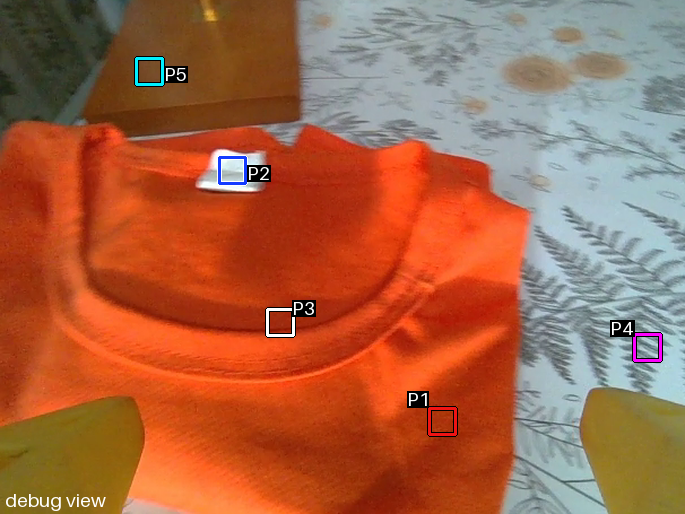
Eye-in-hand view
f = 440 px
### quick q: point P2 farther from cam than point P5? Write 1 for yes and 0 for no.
0

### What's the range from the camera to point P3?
0.139 metres

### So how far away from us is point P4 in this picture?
0.162 metres

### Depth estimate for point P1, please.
0.131 metres

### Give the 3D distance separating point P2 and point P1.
0.118 metres

